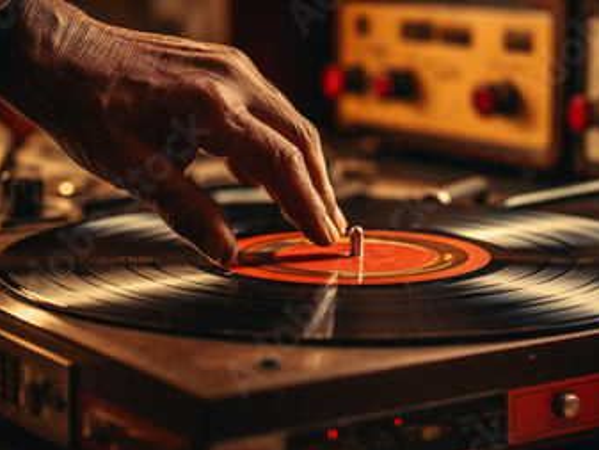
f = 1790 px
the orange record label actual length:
4.4 inches
